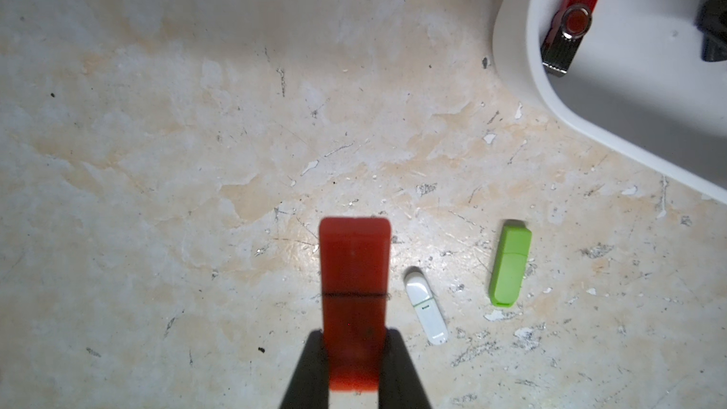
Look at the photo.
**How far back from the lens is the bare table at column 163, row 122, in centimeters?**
21.0 cm

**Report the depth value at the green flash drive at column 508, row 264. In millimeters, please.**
228 mm

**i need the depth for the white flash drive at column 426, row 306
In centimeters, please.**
23.5 cm

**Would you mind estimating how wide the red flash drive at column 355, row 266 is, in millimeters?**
15 mm

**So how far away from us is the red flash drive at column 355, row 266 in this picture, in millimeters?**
72 mm

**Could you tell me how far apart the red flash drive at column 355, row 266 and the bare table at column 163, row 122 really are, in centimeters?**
19.4 cm

